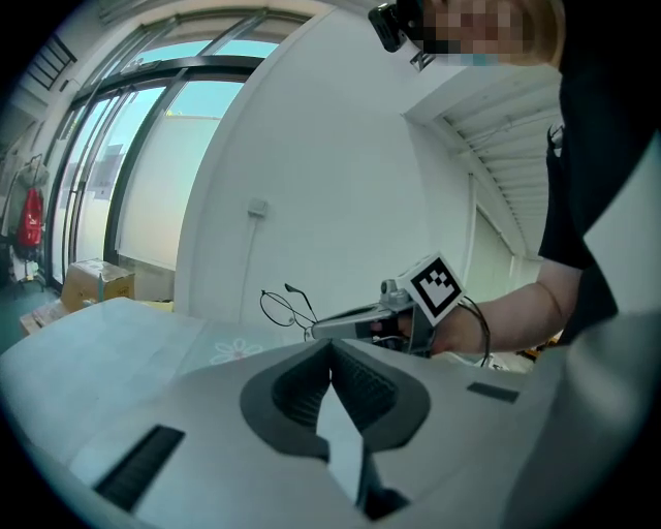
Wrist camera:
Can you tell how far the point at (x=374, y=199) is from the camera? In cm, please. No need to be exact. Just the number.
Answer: 93
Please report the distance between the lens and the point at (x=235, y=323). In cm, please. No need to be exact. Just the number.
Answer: 75
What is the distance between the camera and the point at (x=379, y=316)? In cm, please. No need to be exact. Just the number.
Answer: 17
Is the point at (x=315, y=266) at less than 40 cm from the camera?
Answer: no
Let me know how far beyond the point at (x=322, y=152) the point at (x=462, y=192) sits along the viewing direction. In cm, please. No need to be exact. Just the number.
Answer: 44
